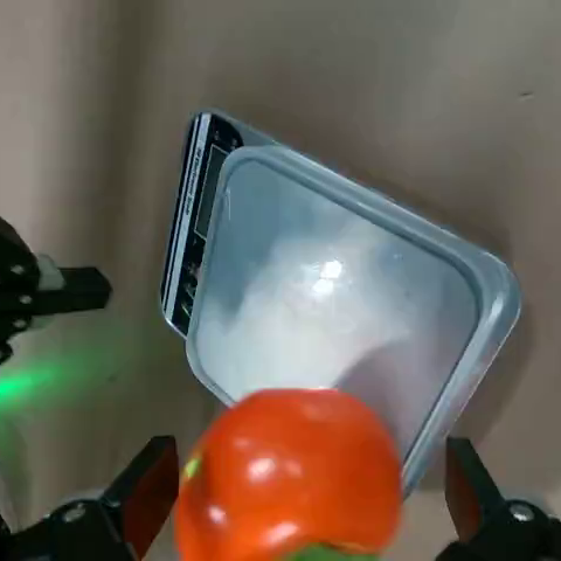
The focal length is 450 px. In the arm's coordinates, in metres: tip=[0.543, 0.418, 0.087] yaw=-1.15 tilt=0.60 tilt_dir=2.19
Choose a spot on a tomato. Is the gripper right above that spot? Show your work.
Tomato: pixel (284, 478)
Where the gripper would land: (314, 440)
Error right in the image ~ -0.001 m
Error up in the image ~ -0.006 m
Image right, in the arm's axes = (cos(yaw), sin(yaw)) = (cos(-1.15), sin(-1.15)) = (0.408, -0.913)
Image up, in the arm's axes = (-sin(yaw), cos(yaw)) = (0.913, 0.408)
Move = error right * image right + error up * image up = -0.001 * (0.408, -0.913) + (-0.006) * (0.913, 0.408) = (-0.006, -0.002) m
Target = tip + move = (0.543, 0.418) + (-0.006, -0.002) = (0.537, 0.416) m
Distance to move = sqrt((-0.006)**2 + (-0.002)**2) = 0.006 m
Lined up (within 0.02 m)? 0.006 < 0.02, so yes
